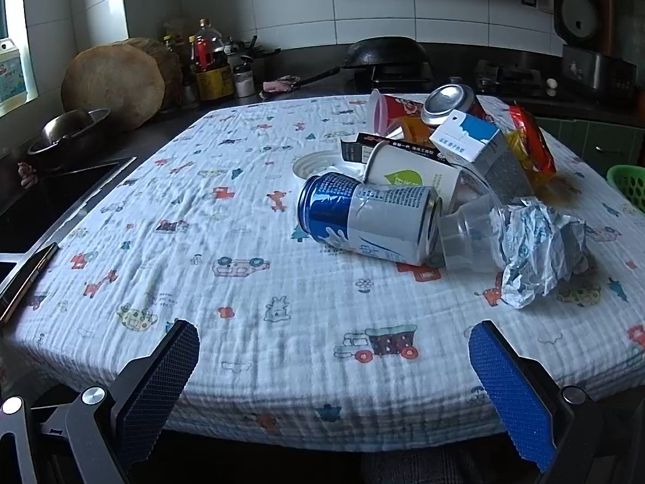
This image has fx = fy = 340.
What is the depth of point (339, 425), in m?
0.19
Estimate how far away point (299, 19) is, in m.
1.17
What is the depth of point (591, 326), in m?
0.19
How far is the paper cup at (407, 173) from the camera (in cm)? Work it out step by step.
Actual span ≈ 8.5 cm
Edge pixels: (368, 159), (455, 192)
Apparent span = √((455 - 368)² + (192 - 159)²) = 93 px
Distance = focal length · actual span / apparent span = 340 · 8.5 / 93 = 31.1 cm
